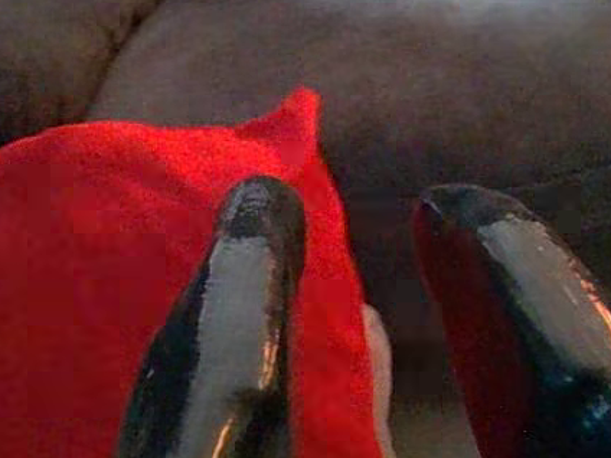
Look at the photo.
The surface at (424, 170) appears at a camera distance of 405 millimetres.
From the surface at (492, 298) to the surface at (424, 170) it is 344 millimetres.
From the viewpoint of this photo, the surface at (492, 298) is 70 millimetres away.
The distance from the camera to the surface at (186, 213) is 318 millimetres.
